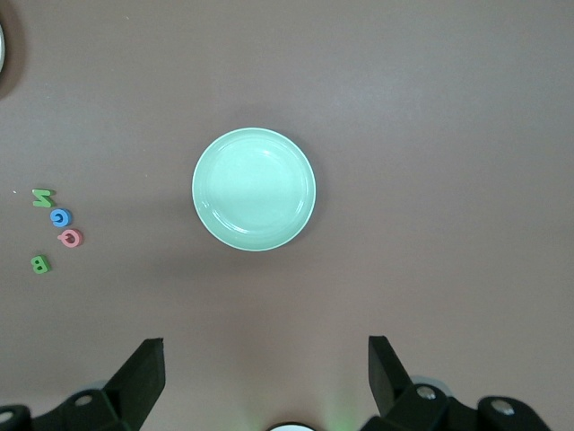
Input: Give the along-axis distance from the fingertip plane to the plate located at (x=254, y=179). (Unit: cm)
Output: 41.9
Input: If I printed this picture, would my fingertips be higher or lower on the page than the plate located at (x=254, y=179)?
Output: lower
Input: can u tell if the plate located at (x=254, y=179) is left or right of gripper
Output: left
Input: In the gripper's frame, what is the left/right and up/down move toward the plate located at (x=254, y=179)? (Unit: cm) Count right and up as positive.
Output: -4.2, 7.4
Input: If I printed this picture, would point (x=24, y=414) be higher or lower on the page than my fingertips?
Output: lower
